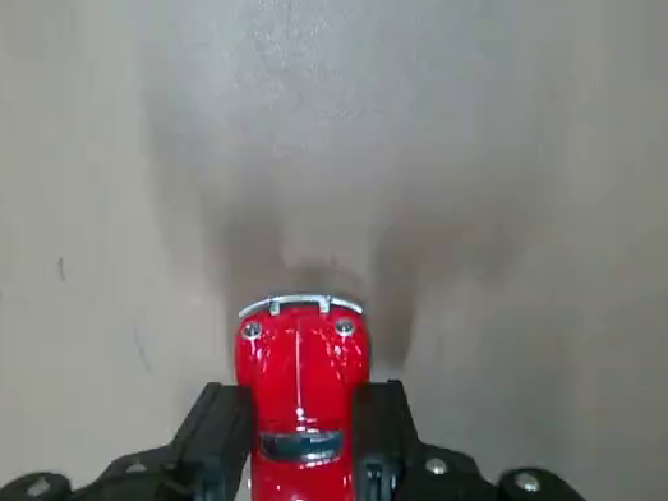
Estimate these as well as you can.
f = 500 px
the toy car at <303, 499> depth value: 13.9 centimeters
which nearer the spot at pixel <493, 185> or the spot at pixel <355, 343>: the spot at pixel <355, 343>
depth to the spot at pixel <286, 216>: 17.2 centimeters
